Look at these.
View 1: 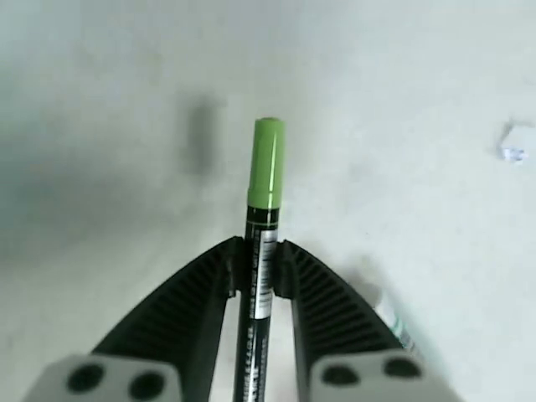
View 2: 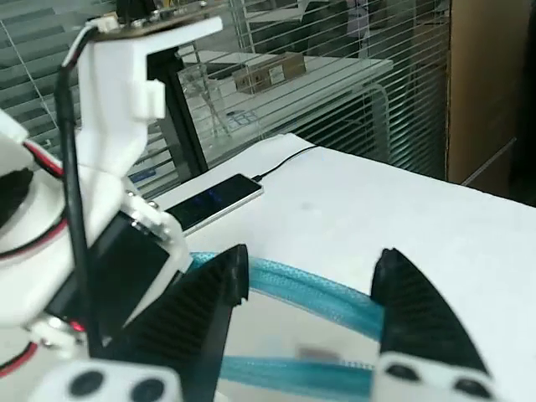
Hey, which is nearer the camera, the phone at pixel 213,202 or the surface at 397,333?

The surface at 397,333.

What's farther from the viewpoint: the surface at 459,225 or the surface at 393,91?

The surface at 393,91.

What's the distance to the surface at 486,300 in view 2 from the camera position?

30.9 centimetres.

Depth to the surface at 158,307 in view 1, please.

9.9 centimetres.

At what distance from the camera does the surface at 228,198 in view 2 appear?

48.4 centimetres.

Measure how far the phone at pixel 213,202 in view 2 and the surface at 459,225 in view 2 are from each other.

28.5 centimetres.

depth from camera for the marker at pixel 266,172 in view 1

12.1 centimetres.

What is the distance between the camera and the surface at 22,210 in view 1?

13.6 centimetres.

